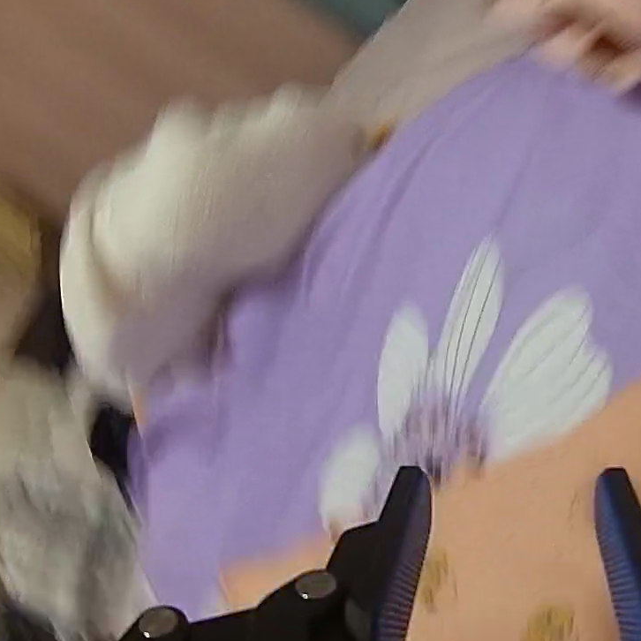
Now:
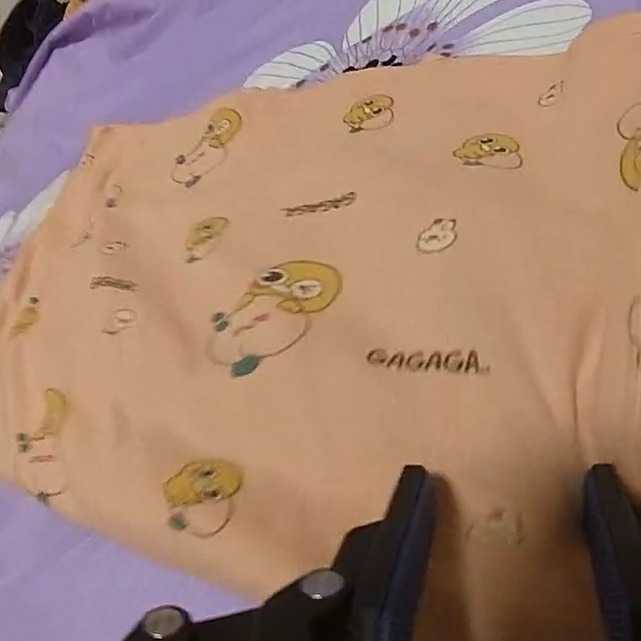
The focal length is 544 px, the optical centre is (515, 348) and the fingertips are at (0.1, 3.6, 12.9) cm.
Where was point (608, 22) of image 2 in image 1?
[625, 396]
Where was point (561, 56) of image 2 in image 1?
[588, 430]
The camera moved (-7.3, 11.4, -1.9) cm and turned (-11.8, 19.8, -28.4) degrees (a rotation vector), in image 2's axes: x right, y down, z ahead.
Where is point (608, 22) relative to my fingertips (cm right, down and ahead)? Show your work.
In image 1: (625, 396)
Lens distortion: too large to triangulate
Depth by eye ≈ 19.0 cm
Right of the camera ≈ 3.8 cm
Down from the camera ≈ -13.2 cm
From the fingertips = (right, down, depth) − fingertips = (3.8, -13.2, 19.0) − (0.1, 3.6, 12.9) = (3.7, -16.8, 6.1) cm
Between the fingers? no
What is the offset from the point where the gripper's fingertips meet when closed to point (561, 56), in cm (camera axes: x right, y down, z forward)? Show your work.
In image 1: (588, 430)
Lens distortion: too large to triangulate
Depth by eye ≈ 20.2 cm
Right of the camera ≈ 1.9 cm
Down from the camera ≈ -12.1 cm
From the fingertips = (right, down, depth) − fingertips = (1.9, -12.1, 20.2) − (0.1, 3.6, 12.9) = (1.8, -15.7, 7.3) cm
Between the fingers? no
